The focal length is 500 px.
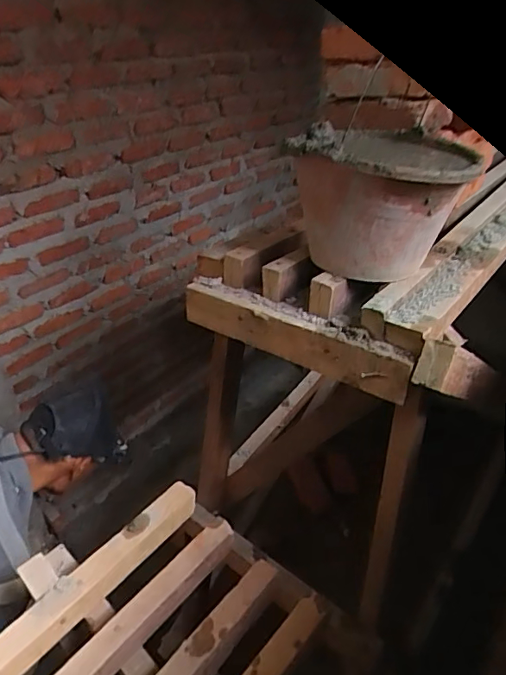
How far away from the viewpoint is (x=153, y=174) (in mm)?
1754

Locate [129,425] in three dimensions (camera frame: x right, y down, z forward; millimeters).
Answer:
(-511, 362, 2071)

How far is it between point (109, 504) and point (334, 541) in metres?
0.962

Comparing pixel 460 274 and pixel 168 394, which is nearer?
pixel 460 274

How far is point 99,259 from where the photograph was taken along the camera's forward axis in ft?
5.558

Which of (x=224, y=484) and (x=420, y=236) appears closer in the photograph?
(x=420, y=236)

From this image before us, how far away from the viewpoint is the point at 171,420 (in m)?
2.249

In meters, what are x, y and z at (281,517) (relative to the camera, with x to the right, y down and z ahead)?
(0.122, 0.785, 2.189)

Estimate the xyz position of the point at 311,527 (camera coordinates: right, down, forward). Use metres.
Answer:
(0.243, 0.794, 2.093)

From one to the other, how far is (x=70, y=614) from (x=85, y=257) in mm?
1215

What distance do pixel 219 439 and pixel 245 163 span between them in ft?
5.188

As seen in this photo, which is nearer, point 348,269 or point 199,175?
point 348,269

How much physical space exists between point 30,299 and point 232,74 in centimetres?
120.9

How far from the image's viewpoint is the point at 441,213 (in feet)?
2.057

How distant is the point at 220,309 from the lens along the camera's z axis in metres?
0.751

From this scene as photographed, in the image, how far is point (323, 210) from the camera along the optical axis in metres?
0.678

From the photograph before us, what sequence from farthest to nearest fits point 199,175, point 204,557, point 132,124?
point 199,175, point 132,124, point 204,557

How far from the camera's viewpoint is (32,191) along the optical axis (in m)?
1.405

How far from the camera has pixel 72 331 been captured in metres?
1.697

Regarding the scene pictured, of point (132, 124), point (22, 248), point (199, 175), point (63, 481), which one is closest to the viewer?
point (63, 481)

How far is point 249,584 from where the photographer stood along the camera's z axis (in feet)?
2.158

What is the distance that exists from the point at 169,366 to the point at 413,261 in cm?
160.0

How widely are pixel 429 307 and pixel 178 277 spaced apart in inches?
59.57
